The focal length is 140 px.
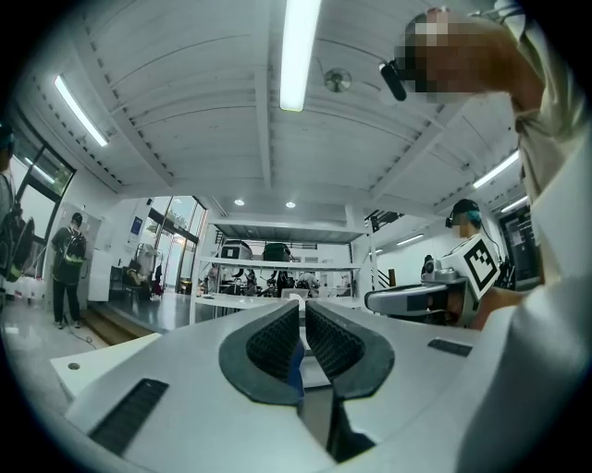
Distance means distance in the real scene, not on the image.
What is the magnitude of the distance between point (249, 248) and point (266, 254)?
269mm

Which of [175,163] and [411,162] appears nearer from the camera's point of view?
[411,162]

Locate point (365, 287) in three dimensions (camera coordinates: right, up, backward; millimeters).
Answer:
(1014, -807, -1960)

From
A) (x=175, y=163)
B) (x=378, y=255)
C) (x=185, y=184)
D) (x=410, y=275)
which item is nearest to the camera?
(x=175, y=163)

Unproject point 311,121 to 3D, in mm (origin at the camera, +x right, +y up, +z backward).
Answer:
(140, 1349, -1395)

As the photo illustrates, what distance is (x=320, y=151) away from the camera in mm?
1833

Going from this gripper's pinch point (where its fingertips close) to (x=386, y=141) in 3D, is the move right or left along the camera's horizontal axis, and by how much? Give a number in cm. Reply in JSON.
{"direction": "right", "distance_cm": 117.4}

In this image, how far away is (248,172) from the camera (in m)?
2.21

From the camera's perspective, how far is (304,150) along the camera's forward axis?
1815 millimetres

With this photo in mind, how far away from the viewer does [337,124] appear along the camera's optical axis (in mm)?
1408

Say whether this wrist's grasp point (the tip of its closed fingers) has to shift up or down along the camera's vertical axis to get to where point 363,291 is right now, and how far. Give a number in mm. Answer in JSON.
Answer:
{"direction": "down", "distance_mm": 804}

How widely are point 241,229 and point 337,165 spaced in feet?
5.69

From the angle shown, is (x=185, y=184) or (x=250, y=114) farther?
(x=185, y=184)

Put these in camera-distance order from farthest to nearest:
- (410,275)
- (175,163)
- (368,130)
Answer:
(410,275) > (175,163) > (368,130)

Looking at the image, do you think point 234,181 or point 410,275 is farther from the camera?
point 410,275

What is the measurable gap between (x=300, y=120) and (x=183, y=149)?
1.79m

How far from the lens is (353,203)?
2476 millimetres

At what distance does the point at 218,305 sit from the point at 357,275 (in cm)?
188.1

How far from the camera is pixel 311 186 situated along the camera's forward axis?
97.79 inches

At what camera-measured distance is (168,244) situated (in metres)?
4.53

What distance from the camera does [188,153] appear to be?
1.69m

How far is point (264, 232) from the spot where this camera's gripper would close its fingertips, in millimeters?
1816

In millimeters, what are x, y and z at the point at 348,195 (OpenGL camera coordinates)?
(929, 759, -2545)

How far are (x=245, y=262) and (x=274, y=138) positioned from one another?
5.259ft

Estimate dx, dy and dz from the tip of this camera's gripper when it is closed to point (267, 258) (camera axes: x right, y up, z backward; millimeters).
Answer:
(-397, -233, -1587)

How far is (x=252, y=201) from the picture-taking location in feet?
22.03

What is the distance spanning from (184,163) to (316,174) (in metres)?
2.31
